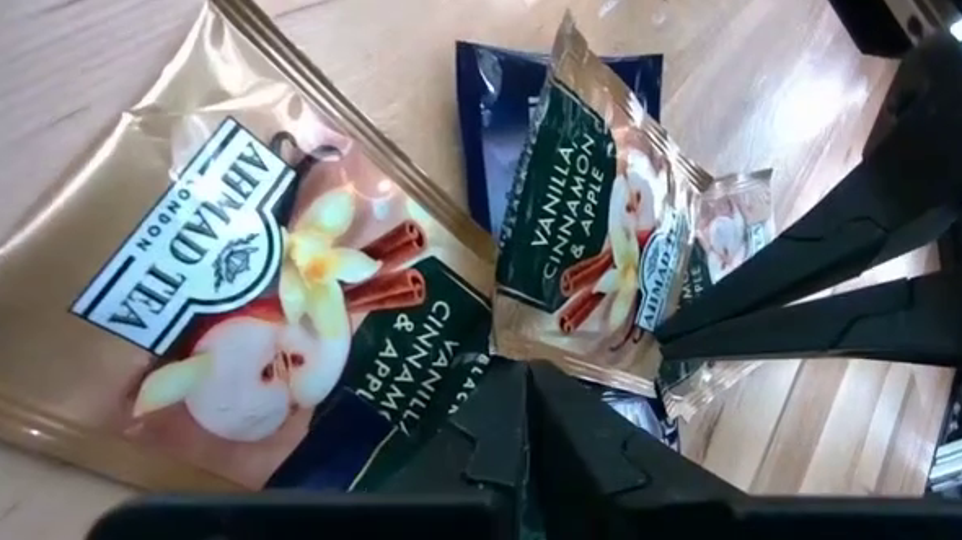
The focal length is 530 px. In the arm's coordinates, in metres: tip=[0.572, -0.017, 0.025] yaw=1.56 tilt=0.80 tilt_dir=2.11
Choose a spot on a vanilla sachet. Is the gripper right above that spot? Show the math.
Vanilla sachet: at (602, 209)
Spot straight below the gripper: (502, 383)
Error right in the image ≈ 0.013 m
Error up in the image ≈ 0.037 m
Image right, in the arm's axes = (cos(yaw), sin(yaw)) = (cos(1.56), sin(1.56)) = (0.011, 1.000)
Image up, in the arm's axes = (-sin(yaw), cos(yaw)) = (-1.000, 0.011)
Move = error right × image right + error up × image up = 0.013 × (0.011, 1.000) + 0.037 × (-1.000, 0.011) = (-0.037, 0.013) m
Target = tip + move = (0.572, -0.017) + (-0.037, 0.013) = (0.535, -0.004) m
Distance to move = √((-0.037)² + 0.013²) = 0.039 m
Lined up (within 0.02 m)? 0.039 ≥ 0.02, so no
